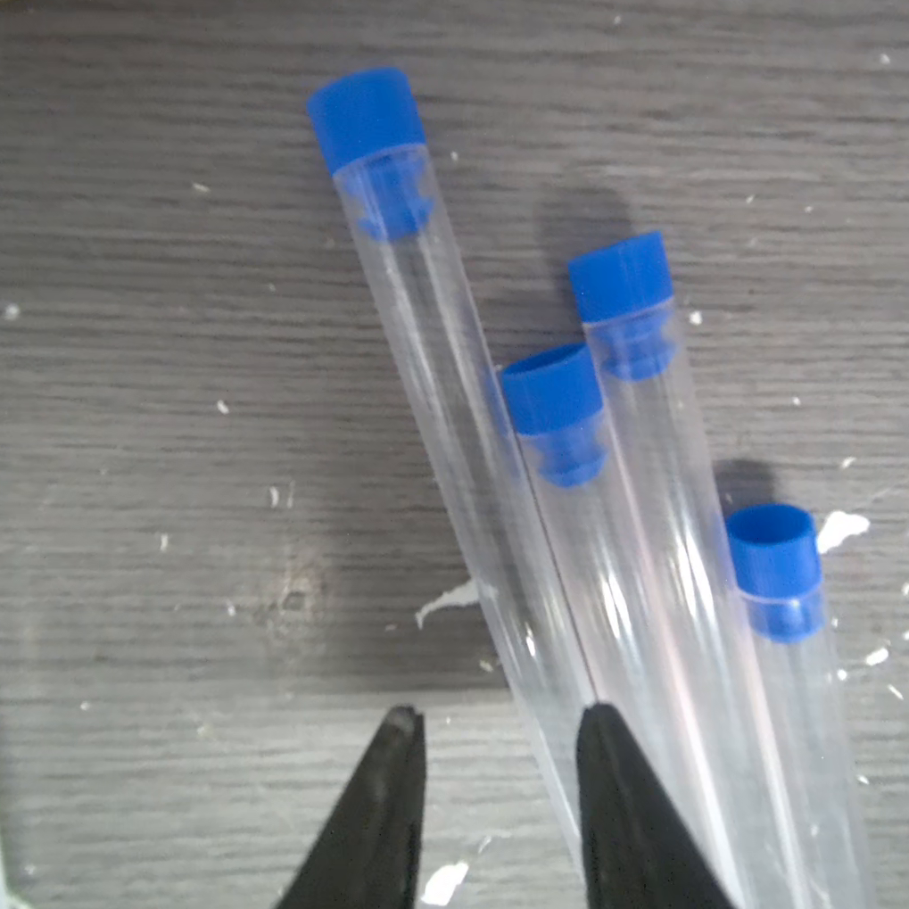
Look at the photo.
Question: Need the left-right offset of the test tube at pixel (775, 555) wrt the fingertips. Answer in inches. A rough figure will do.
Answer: Probably 2 in to the right.

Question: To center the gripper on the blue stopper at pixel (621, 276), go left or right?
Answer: Right for the blue stopper at pixel (621, 276).

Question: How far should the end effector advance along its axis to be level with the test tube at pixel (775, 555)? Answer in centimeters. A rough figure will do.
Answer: Roughly 2 cm.

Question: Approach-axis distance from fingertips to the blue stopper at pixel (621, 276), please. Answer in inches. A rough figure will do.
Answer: 1 in or so.

